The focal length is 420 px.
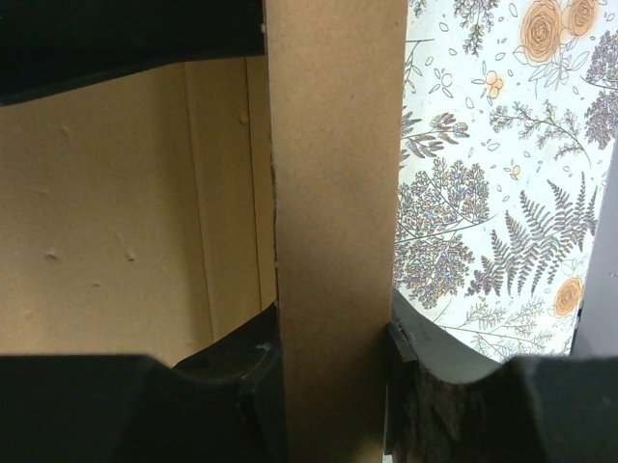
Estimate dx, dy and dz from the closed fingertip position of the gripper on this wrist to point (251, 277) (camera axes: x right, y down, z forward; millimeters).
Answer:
(-43, 5, 82)

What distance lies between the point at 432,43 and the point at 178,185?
161 millimetres

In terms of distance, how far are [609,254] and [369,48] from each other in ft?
1.451

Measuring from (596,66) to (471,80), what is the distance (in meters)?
0.127

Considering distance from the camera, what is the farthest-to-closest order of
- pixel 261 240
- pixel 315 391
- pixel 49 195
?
pixel 261 240 → pixel 49 195 → pixel 315 391

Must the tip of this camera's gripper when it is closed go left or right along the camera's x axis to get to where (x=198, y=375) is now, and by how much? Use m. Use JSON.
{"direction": "left", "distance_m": 0.031}

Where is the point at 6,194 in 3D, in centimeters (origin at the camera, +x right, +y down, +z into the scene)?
(-12.1, -1.5, 17.7)

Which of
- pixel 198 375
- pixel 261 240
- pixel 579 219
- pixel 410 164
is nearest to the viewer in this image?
pixel 198 375

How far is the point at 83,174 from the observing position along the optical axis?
185mm

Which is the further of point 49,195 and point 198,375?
point 49,195

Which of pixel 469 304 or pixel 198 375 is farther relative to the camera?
pixel 469 304

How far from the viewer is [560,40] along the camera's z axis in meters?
0.274

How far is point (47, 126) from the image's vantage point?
17.6 cm

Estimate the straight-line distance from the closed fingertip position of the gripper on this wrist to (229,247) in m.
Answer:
0.090

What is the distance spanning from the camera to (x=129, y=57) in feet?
0.324

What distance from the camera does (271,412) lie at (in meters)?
0.075

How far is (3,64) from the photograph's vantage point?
97mm

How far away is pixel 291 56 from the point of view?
0.074 meters

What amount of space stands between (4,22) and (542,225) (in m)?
0.346

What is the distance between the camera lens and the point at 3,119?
17.0 centimetres

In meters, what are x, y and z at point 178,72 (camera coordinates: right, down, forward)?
(-0.057, -0.069, 0.187)

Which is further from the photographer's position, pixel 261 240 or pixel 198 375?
pixel 261 240

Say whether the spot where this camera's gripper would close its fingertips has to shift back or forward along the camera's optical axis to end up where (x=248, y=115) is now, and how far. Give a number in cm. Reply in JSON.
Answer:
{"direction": "forward", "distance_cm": 5.6}

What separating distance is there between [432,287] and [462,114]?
120 millimetres

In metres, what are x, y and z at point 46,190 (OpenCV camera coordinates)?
(-0.108, -0.017, 0.182)

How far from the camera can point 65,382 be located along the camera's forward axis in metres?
0.034
